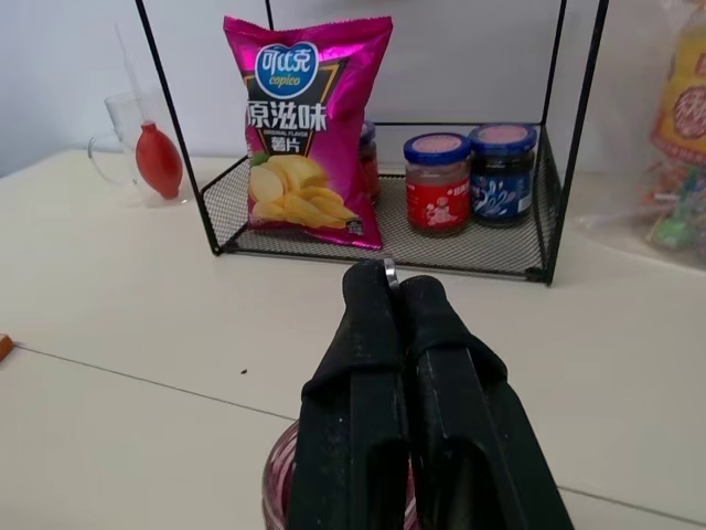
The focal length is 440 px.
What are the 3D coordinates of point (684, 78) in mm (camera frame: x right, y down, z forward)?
(241, -132, 307)

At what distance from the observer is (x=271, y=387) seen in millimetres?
277

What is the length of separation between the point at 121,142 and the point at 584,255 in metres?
0.494

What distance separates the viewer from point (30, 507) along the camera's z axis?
22.4 centimetres

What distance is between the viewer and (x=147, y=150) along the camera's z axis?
48.9cm

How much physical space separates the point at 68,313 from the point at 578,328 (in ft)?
1.315

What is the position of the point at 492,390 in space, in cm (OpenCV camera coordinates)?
(2.3, 2.0, 6.7)

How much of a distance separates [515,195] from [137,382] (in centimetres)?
33.8

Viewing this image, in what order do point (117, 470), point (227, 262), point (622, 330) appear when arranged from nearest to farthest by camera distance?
point (117, 470) → point (622, 330) → point (227, 262)

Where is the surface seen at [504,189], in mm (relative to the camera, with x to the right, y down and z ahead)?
(139, -65, 382)

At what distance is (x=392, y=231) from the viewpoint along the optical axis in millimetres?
423

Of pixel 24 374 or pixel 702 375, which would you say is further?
pixel 24 374

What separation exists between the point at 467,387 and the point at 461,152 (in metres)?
0.334

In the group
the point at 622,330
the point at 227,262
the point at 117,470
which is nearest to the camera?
the point at 117,470

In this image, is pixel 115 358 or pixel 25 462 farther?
pixel 115 358

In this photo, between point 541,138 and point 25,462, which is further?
point 541,138

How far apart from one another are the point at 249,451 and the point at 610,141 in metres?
0.387

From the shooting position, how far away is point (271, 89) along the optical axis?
0.344 m

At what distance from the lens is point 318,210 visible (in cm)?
37.6

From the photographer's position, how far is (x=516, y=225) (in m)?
0.409

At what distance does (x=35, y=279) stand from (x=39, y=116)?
490 millimetres

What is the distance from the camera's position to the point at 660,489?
8.09 inches

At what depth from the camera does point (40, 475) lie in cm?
23.9
